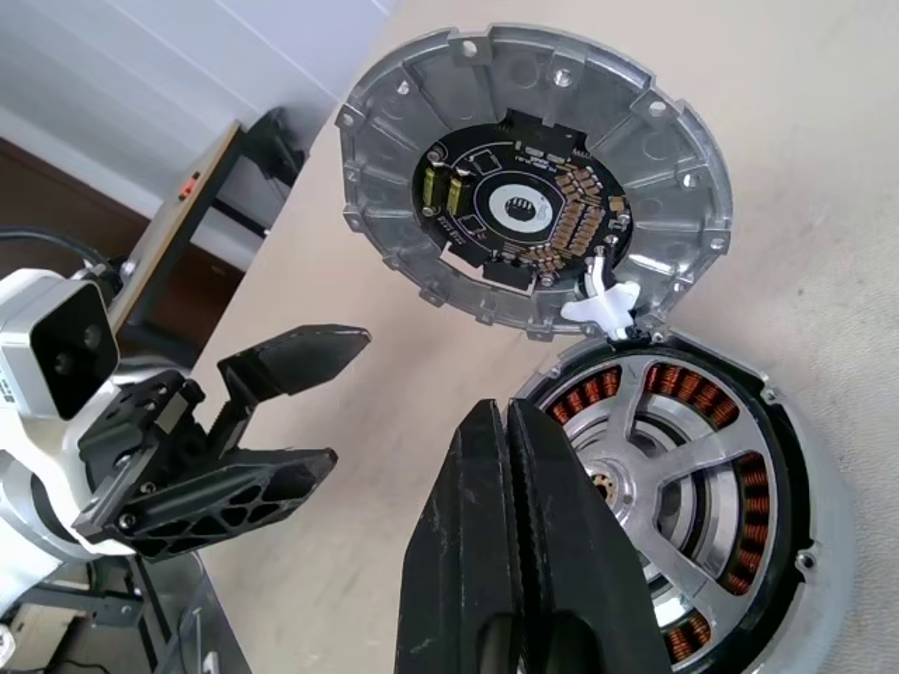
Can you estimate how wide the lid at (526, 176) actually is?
8.8 centimetres.
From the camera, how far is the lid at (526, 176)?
12.7 centimetres.
